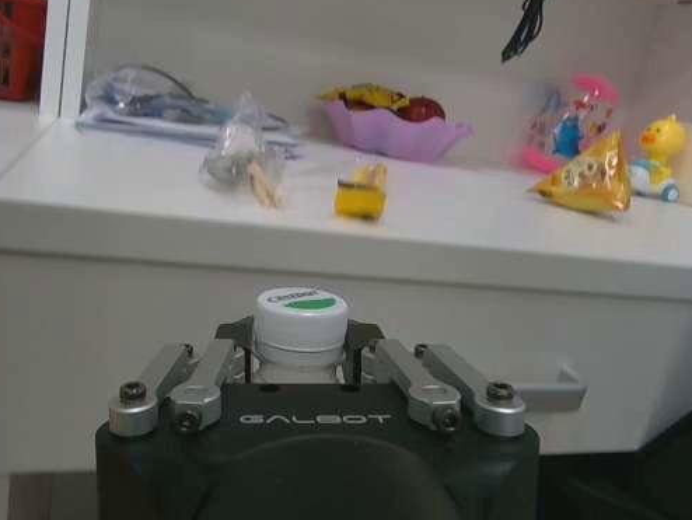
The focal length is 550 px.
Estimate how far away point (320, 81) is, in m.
0.86
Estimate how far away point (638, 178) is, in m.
0.80
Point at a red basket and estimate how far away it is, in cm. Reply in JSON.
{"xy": [3, 23], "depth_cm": 56.3}
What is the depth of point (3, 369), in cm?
27.6
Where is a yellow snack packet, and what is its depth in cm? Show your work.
Pixel: (591, 184)
Edge pixels: (574, 159), (611, 210)
Size in pixels = sqrt((611 - 574)^2 + (210 - 159)^2) = 63 px
True size ≈ 6.3 cm
Depth = focal length * true size / size in pixels = 550 * 6.3 / 63 = 55.0 cm
